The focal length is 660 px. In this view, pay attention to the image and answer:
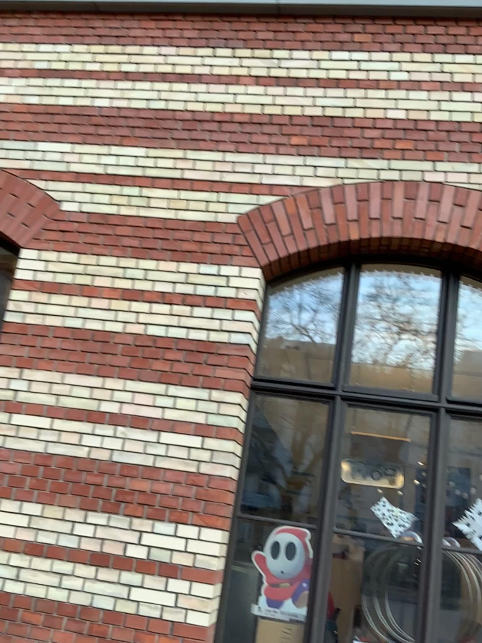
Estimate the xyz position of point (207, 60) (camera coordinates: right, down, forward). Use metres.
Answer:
(-0.23, -1.77, 4.55)

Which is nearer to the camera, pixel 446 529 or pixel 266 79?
pixel 446 529

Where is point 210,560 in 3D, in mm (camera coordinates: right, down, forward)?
(-163, 1283, 3524)

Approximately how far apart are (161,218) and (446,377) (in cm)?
200

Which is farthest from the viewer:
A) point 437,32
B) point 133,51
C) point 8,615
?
point 133,51

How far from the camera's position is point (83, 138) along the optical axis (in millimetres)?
4471

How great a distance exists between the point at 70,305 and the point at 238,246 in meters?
1.10

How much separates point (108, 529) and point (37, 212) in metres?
2.08

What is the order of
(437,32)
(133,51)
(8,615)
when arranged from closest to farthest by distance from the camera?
(8,615) < (437,32) < (133,51)

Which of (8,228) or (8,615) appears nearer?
(8,615)

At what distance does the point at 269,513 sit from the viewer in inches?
155

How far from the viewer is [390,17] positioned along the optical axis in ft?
14.5

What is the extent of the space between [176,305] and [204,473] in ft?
3.34

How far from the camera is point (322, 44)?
4.43m

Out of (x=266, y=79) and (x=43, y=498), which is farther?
(x=266, y=79)

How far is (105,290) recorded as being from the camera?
4.10 m

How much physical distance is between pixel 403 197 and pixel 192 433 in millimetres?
1901

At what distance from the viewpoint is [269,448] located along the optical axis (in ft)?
13.0

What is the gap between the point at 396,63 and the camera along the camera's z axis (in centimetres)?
432

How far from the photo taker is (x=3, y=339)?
4129 mm

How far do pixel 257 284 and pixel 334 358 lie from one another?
654mm

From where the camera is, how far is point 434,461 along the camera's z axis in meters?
3.79

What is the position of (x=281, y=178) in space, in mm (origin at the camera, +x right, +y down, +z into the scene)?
(258, -896, 4169)
